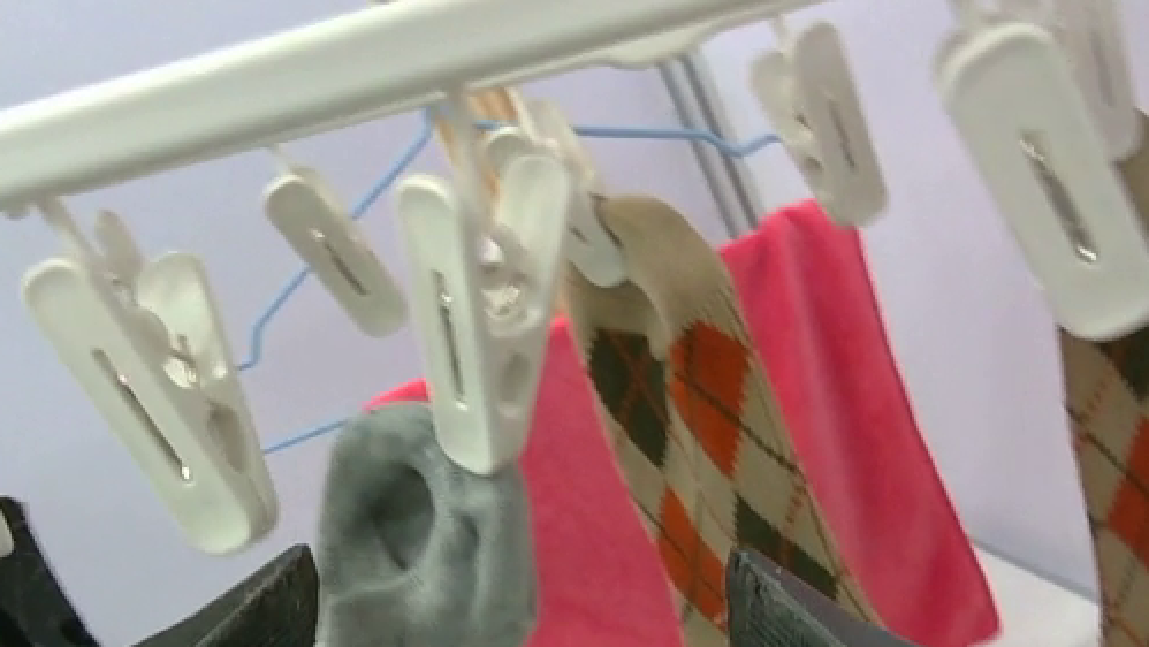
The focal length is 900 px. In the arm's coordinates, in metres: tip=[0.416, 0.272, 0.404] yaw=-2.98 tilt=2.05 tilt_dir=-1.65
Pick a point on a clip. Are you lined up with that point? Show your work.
Clip: pixel (134, 328)
Spot straight below the gripper: (521, 565)
Error right in the image ≈ -0.039 m
Error up in the image ≈ 0.005 m
Image right, in the arm's axes = (cos(yaw), sin(yaw)) = (cos(-2.98), sin(-2.98)) = (-0.987, -0.161)
Image up, in the arm's axes = (-sin(yaw), cos(yaw)) = (0.161, -0.987)
Move = error right × image right + error up × image up = -0.039 × (-0.987, -0.161) + 0.005 × (0.161, -0.987) = (0.039, 0.001) m
Goal = tip + move = (0.416, 0.272) + (0.039, 0.001) = (0.455, 0.273) m
Length of the move = √(0.039² + 0.001²) = 0.039 m
Lined up (within 0.02 m)? 0.039 ≥ 0.02, so no
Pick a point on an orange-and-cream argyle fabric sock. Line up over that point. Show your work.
Orange-and-cream argyle fabric sock: pixel (691, 420)
Spot straight below the gripper: (521, 565)
Error right in the image ≈ 0.038 m
Error up in the image ≈ 0.090 m
Image right, in the arm's axes = (cos(yaw), sin(yaw)) = (cos(-2.98), sin(-2.98)) = (-0.987, -0.161)
Image up, in the arm's axes = (-sin(yaw), cos(yaw)) = (0.161, -0.987)
Move = error right × image right + error up × image up = 0.038 × (-0.987, -0.161) + 0.090 × (0.161, -0.987) = (-0.023, -0.095) m
Goal = tip + move = (0.416, 0.272) + (-0.023, -0.095) = (0.393, 0.177) m
Length of the move = √((-0.023)² + (-0.095)²) = 0.098 m
Lined up already (within 0.02 m)? 0.098 ≥ 0.02, so no
